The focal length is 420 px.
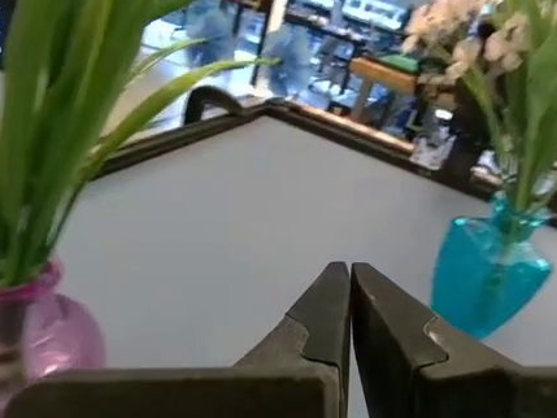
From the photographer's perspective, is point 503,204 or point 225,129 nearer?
point 503,204

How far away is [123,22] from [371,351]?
0.097m

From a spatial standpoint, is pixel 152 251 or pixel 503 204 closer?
pixel 503 204

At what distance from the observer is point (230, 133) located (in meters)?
0.668

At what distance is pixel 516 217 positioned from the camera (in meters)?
0.315

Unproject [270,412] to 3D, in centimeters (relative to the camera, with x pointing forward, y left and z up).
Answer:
(3.6, 0.1, -1.7)

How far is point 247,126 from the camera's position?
0.716 metres

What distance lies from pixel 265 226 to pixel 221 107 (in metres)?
0.322

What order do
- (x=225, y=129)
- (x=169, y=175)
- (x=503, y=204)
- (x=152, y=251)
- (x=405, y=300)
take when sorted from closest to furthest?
(x=405, y=300) → (x=503, y=204) → (x=152, y=251) → (x=169, y=175) → (x=225, y=129)

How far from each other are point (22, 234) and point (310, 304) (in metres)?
0.094

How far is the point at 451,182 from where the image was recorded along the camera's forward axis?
0.709m

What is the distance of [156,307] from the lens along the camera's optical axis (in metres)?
0.315

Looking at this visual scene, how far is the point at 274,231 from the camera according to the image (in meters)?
0.447

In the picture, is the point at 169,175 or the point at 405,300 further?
the point at 169,175

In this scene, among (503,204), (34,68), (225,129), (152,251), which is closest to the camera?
(34,68)

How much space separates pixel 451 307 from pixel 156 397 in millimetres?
363

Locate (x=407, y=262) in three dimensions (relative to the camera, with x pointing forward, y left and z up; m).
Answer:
(0.453, -0.142, -0.059)

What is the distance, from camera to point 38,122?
11.5 cm

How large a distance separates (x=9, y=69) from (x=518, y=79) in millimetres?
304

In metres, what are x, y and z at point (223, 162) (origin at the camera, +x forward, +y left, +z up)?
(0.564, 0.071, 0.061)

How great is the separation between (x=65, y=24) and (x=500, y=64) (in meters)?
0.291

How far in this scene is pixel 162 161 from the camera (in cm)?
52.4

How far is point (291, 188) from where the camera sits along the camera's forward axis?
54.7 cm
